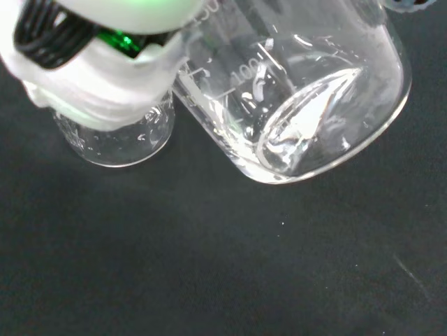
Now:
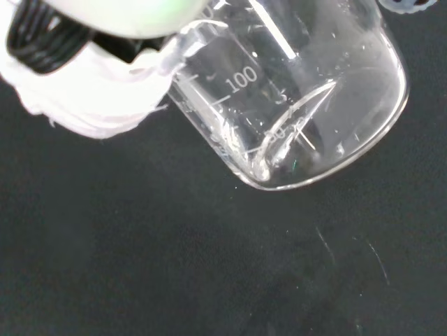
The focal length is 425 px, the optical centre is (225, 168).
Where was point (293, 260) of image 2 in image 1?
[374, 302]
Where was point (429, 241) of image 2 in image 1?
out of view
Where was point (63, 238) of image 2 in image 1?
[98, 309]
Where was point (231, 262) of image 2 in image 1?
[294, 313]
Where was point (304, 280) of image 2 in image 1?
[395, 325]
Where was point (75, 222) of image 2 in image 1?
[109, 290]
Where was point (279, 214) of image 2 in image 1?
[344, 248]
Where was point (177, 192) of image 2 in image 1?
[217, 241]
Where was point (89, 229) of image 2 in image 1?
[124, 295]
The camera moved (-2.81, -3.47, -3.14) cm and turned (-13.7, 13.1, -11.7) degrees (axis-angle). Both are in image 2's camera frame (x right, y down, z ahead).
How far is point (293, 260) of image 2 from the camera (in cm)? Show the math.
In image 1: (374, 302)
Lens distortion: small
Without the rotation = (374, 302) rotated by (13.7, -13.1, 11.7) degrees = (250, 208)
Disparity in y = 208 − 260 = -52 px
Pixels from centre = 208 − 168 = 40 px
Depth = (focal length × move down − pixels from centre × move ahead) ÷ disparity = (425 × (-3.47) − 40 × (-3.14)) ÷ (-52) = (-1474.75 − (-125.6)) ÷ (-52) = -1349.15 ÷ (-52) = 25.9 cm
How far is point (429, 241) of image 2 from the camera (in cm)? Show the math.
In image 1: out of view, so can't triangulate
Depth by eye ≈ 28.8 cm
